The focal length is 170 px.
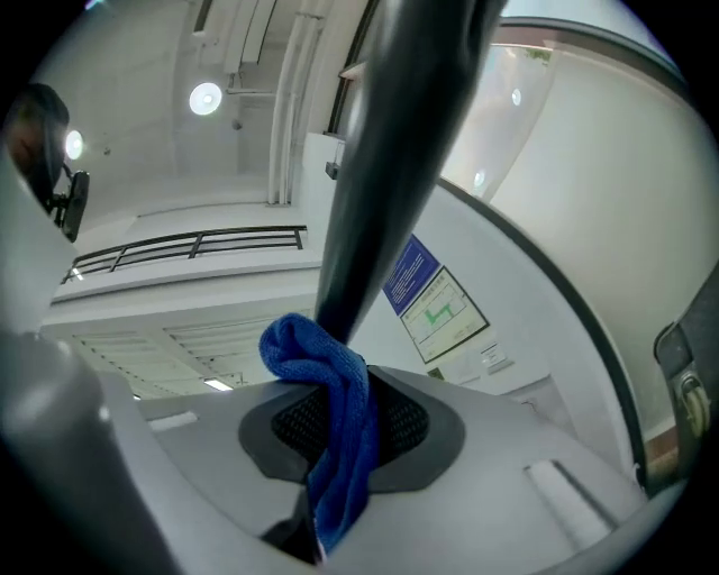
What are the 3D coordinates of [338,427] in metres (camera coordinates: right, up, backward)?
(-0.012, -0.083, -0.082)

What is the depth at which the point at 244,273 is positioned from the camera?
1269 mm

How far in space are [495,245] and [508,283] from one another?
0.096 m

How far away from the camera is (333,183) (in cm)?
121.4

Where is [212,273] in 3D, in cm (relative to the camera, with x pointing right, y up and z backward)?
(-117.3, 9.6, -111.3)

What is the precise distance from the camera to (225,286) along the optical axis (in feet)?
3.742

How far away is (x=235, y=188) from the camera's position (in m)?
2.347

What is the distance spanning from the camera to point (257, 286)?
124.6 cm

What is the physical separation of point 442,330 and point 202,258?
1751 mm

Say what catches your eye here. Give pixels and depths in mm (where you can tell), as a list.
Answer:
- cloth (336, 417): 83 mm
- pole (388, 170)

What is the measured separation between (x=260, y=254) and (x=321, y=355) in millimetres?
1567

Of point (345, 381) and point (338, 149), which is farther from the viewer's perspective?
point (338, 149)

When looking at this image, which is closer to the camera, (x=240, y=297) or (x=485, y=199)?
(x=485, y=199)

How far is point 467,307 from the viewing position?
0.423m

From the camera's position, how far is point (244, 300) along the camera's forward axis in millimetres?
1138

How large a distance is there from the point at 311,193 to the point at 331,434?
2.210 meters

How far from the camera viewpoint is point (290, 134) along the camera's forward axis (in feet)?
6.064

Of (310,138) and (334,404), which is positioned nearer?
(334,404)
